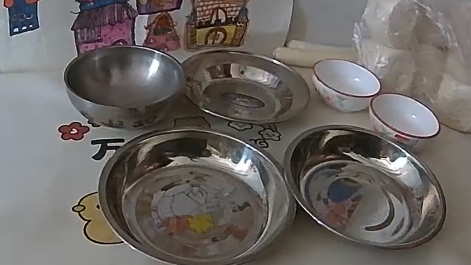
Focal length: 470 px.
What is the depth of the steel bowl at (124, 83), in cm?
50.6
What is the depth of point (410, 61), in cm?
56.7
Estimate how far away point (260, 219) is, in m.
0.422
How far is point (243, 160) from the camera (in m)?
0.462
